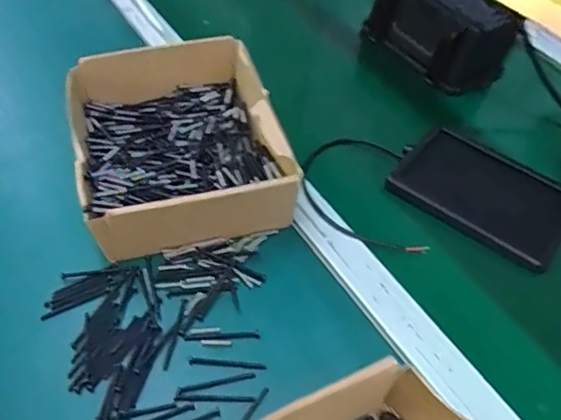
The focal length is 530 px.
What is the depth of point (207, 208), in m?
0.485
